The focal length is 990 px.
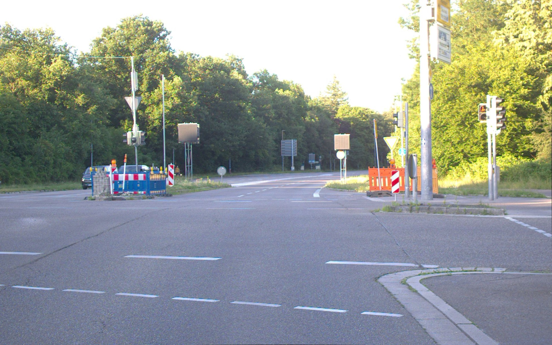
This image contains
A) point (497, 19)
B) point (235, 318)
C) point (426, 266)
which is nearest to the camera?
point (235, 318)

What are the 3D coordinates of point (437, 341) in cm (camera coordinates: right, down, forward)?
(134, 141, 808)

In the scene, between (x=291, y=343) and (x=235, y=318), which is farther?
(x=235, y=318)

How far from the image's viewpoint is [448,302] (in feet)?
32.8

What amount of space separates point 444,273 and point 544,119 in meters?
49.8

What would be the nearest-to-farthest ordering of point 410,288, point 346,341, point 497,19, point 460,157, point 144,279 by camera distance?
point 346,341 < point 410,288 < point 144,279 < point 460,157 < point 497,19

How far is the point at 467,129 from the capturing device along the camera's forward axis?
60052 mm

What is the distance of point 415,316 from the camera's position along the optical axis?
923 centimetres

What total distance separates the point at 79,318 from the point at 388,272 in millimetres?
4658

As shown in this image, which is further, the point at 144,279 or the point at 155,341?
the point at 144,279

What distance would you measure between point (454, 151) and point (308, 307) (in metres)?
52.1

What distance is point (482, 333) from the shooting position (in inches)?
328

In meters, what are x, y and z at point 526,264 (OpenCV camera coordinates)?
(3.36, 1.26, 13.09)

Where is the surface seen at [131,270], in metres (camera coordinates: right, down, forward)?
(-1.87, 1.32, 12.88)

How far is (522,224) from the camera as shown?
19.3m

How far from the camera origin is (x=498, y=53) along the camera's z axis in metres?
63.1

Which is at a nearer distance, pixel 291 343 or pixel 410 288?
pixel 291 343

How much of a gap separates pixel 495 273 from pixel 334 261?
2315 millimetres

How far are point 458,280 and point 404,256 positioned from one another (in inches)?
90.6

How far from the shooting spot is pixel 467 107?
59811 mm

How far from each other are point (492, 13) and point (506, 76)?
16.3 metres

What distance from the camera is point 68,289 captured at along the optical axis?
36.6ft

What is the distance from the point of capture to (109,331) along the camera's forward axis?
8512mm
